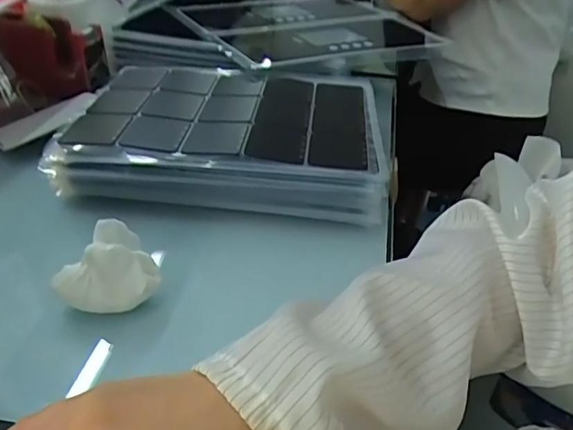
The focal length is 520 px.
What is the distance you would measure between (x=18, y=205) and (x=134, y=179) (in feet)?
0.46

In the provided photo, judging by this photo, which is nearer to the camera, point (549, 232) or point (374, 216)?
point (549, 232)

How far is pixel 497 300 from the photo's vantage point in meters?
0.30

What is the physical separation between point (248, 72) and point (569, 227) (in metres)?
0.39

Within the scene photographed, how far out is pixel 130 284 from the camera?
341 mm

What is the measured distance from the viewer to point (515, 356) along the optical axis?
0.34 meters

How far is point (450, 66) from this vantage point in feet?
3.36

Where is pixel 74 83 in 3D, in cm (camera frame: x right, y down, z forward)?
(-24.7, -15.3, 60.7)

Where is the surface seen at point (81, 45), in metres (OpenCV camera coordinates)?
(-0.232, -0.191, 0.589)

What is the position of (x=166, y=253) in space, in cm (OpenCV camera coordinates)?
(-10.8, 3.5, 47.0)

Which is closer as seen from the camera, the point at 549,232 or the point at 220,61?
the point at 549,232

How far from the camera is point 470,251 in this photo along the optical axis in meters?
0.32

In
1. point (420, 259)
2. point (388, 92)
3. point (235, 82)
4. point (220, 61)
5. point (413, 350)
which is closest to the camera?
point (413, 350)

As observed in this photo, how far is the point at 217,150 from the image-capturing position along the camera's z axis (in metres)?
0.44

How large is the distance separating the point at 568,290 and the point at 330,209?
0.19m

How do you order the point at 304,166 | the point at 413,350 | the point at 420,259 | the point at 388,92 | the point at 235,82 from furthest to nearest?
the point at 388,92 → the point at 235,82 → the point at 304,166 → the point at 420,259 → the point at 413,350

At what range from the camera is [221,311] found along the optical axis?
19.32 inches

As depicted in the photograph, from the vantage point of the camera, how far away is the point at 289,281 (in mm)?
472

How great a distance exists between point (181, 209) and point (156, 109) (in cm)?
10.8

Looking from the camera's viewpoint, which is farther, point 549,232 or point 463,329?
point 549,232

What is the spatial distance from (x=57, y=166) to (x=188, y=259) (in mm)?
135

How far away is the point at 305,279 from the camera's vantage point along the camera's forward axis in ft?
1.54

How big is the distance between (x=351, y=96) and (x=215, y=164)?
8.10 inches
